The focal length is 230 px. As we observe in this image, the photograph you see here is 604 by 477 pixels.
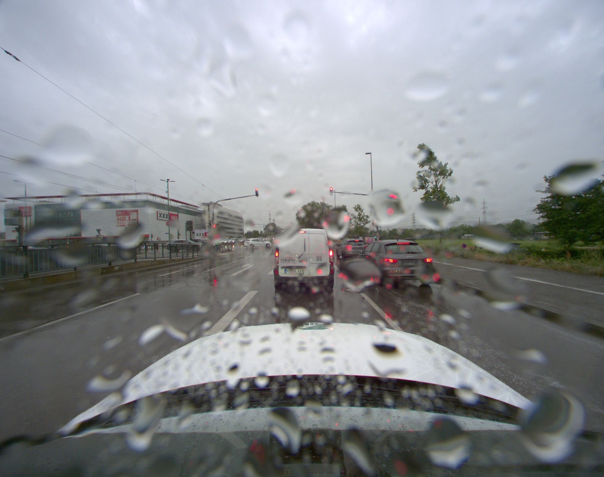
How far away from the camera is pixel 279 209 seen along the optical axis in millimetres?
6290

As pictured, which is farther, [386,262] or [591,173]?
[591,173]

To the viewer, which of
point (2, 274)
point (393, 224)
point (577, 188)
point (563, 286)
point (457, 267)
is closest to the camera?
point (563, 286)

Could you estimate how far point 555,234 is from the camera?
3414cm

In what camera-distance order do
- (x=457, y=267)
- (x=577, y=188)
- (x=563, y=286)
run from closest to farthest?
(x=563, y=286), (x=457, y=267), (x=577, y=188)

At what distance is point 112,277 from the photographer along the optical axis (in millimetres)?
8951

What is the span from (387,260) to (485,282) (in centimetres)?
276

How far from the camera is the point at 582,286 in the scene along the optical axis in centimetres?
556

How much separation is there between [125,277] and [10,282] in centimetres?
316

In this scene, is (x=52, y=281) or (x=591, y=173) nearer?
(x=52, y=281)

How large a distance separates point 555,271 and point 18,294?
1603 centimetres

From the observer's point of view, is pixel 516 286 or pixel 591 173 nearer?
pixel 516 286

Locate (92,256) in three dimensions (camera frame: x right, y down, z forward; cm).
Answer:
(-841, 75, 890)

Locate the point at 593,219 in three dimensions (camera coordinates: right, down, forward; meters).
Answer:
(34.87, -2.10, 27.42)

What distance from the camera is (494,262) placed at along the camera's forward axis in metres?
10.1

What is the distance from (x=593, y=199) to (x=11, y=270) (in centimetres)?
4809

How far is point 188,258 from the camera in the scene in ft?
52.7

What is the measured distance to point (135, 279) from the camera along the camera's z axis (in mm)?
10750

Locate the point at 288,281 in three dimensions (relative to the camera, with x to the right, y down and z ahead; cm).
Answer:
(-47, 118, 619)

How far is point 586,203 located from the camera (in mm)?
27533

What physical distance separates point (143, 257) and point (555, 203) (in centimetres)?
4664

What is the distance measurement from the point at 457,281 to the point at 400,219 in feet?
55.4

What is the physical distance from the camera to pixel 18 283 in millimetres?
6498
